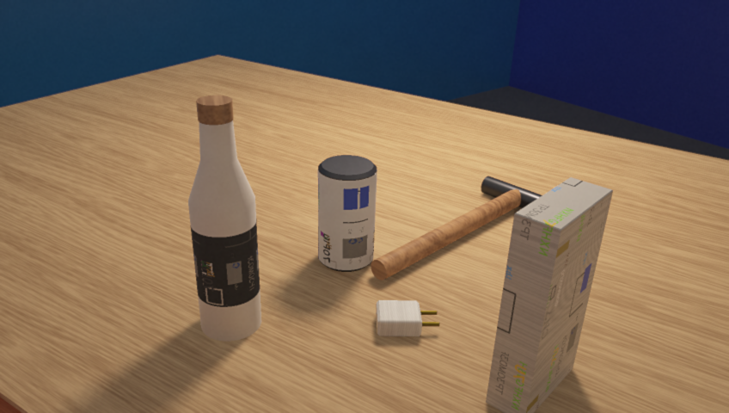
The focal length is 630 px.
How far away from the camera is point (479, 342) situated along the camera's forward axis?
62.0cm

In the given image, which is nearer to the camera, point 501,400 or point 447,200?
point 501,400

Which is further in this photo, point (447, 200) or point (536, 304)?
point (447, 200)

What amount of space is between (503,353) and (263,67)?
47.23 inches

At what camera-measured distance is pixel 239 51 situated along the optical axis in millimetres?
3118

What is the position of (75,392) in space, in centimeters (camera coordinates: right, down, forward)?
(-24.9, 16.0, 54.1)

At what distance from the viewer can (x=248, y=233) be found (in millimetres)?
573

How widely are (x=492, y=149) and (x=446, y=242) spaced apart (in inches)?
14.88

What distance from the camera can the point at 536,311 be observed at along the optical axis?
479 mm

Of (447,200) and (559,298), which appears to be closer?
(559,298)

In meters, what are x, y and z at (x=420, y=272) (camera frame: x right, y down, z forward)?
(0.065, 0.076, 0.731)

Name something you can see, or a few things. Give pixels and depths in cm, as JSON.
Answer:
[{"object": "charger", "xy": [401, 318], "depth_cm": 61.7}, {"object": "hammer", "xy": [455, 227], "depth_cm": 78.3}]

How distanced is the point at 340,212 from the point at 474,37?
12.385 feet

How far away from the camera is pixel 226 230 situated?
1.824ft

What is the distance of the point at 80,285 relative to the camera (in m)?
0.686

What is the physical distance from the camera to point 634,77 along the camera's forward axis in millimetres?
3897

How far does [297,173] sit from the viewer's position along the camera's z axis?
3.208 ft

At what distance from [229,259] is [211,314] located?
66 millimetres
